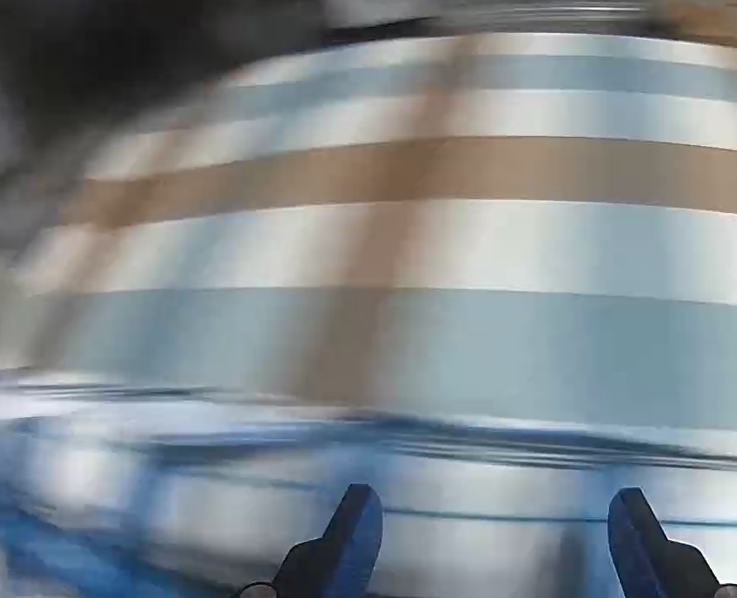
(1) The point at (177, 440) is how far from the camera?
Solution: 15.8 centimeters
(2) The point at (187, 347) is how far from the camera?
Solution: 18.4 centimeters
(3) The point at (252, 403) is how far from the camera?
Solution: 15.8 centimeters
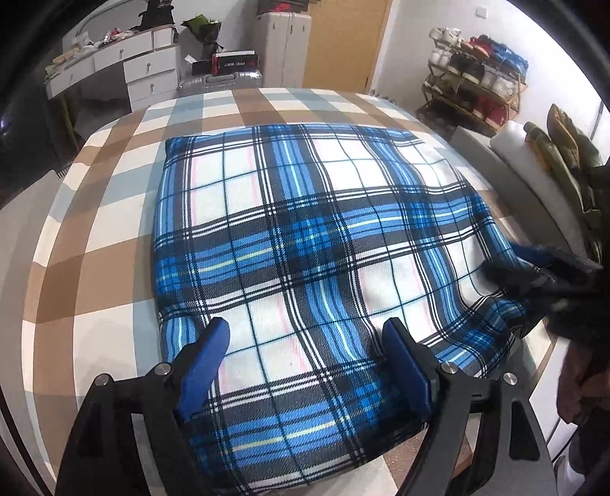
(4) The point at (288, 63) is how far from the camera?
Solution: 104.6 centimeters
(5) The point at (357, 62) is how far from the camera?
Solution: 147.2 centimeters
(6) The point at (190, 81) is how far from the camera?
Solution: 83.4 centimeters
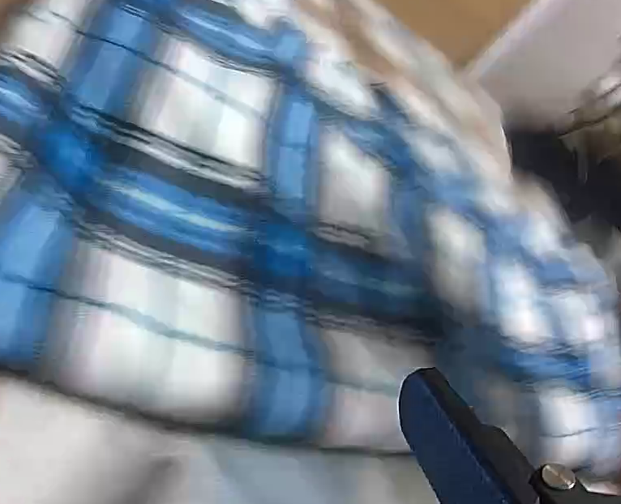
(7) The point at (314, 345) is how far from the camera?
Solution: 15.7 centimeters
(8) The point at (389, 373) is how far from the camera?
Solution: 17.2 centimeters
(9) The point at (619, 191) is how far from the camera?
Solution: 136.3 centimeters
